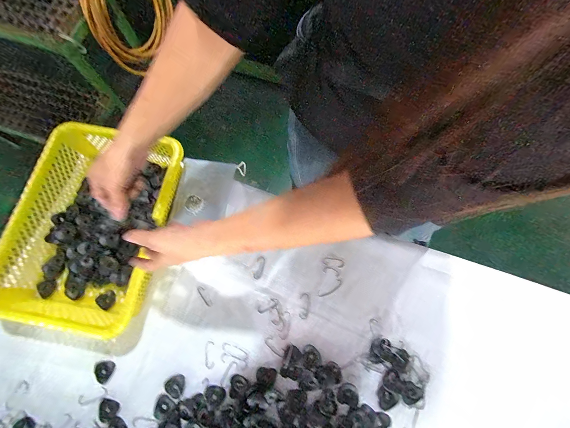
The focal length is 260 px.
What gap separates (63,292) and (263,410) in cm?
43.1

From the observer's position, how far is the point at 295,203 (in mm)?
260

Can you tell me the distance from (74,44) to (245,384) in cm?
119.0

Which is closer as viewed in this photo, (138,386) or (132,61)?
(138,386)

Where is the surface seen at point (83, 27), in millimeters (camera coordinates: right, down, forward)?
(-694, -640, 906)

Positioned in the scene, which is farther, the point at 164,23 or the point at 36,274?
the point at 164,23

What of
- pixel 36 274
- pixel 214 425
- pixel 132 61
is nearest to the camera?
pixel 214 425

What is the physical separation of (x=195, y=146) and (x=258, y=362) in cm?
43.1

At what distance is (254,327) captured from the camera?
47.9 cm

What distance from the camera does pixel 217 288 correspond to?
0.500 metres

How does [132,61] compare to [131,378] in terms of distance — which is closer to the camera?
[131,378]

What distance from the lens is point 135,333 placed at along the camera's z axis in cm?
48.3

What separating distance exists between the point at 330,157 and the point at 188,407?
0.473 metres

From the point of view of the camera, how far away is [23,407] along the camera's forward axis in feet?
1.465

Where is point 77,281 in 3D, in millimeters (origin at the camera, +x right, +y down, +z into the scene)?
(-392, 127, 495)

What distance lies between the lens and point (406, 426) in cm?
43.9

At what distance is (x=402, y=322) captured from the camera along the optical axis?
1.581ft

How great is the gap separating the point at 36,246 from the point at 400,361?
69.3 centimetres

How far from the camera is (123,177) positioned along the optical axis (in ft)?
1.175

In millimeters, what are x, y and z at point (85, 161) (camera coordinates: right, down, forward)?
(-425, -111, 560)

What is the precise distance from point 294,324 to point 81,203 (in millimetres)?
485

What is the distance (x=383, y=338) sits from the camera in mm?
472

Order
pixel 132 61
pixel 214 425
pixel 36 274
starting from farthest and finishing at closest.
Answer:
pixel 132 61
pixel 36 274
pixel 214 425
